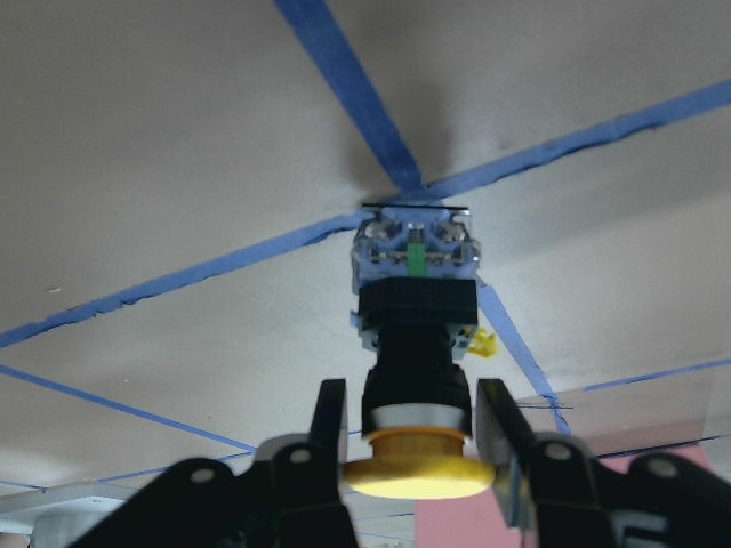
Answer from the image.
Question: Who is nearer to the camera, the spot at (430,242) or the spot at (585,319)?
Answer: The spot at (430,242)

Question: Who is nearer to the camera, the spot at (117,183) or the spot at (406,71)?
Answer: The spot at (406,71)

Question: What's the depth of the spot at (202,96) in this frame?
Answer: Approximately 13.6 centimetres

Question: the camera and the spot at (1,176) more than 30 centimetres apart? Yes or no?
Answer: No

